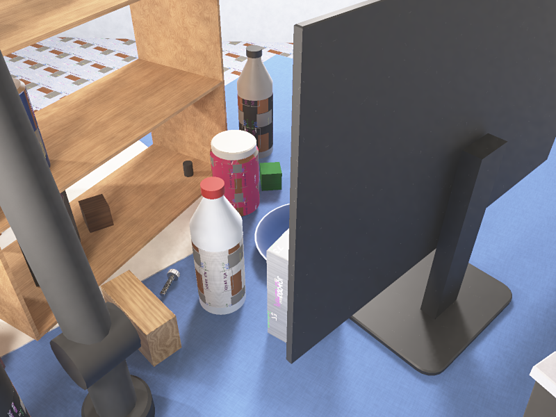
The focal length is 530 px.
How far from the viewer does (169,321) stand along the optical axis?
67.1 centimetres

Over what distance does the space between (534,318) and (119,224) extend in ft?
2.20

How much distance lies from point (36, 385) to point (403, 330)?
0.49 metres

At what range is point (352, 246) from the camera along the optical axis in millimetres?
517

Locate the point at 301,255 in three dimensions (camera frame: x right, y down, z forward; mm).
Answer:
(21, 41, 457)

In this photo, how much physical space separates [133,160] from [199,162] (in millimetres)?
133

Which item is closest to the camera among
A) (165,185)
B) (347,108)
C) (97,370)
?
(347,108)

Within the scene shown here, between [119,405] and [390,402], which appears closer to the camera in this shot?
[119,405]

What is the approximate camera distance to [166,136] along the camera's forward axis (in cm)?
107.1

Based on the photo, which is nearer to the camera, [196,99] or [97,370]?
[97,370]

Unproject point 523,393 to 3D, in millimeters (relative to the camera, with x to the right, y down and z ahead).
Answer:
(310, 234, 664)

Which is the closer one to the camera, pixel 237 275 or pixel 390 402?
pixel 390 402

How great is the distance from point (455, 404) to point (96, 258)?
0.56m

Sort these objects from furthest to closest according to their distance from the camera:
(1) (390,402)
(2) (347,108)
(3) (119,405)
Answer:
(1) (390,402) → (3) (119,405) → (2) (347,108)

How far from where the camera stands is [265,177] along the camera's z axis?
0.97 meters

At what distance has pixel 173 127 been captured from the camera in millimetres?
1045

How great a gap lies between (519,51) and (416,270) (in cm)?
36.6

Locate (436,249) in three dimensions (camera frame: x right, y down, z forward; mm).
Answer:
(206, 54, 682)

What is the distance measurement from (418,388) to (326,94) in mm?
451

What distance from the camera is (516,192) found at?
992mm

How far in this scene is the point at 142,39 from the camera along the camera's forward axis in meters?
0.95

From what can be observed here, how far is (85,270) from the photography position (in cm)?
49.1

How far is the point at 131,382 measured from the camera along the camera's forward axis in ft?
1.94
